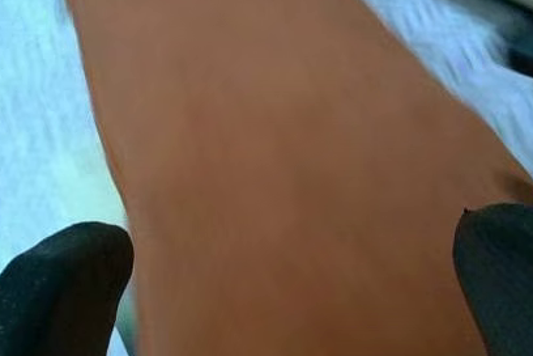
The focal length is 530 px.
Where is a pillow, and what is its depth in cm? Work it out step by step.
Pixel: (297, 169)
Edge pixels: (128, 214), (491, 133)
Size in the image = √((491 - 128)² + (214 - 133)²) = 372 px
Real size ≈ 20.9 cm
Distance = focal length × real size / size in the image = 530 × 20.9 / 372 = 29.8 cm
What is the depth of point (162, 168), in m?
0.314
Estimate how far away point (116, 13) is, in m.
0.412
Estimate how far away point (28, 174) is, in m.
0.457
